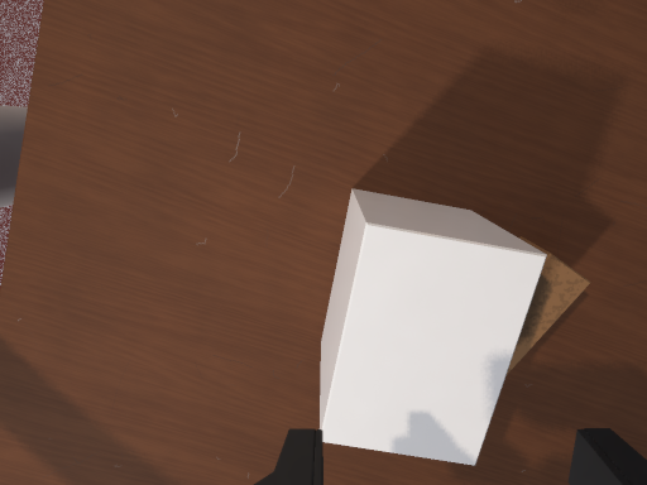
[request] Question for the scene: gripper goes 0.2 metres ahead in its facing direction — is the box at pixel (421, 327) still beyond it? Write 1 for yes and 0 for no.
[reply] 0
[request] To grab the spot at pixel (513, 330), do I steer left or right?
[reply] Right.
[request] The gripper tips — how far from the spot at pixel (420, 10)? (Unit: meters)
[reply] Estimated at 0.21 metres.
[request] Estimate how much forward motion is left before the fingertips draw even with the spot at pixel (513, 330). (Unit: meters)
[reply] 0.08 metres more.
